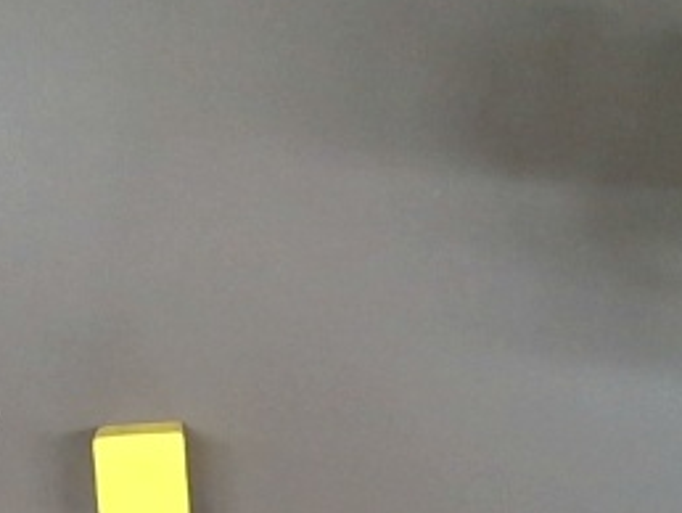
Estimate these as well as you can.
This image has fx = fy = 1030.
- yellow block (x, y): (141, 477)
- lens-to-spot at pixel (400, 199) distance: 615 millimetres
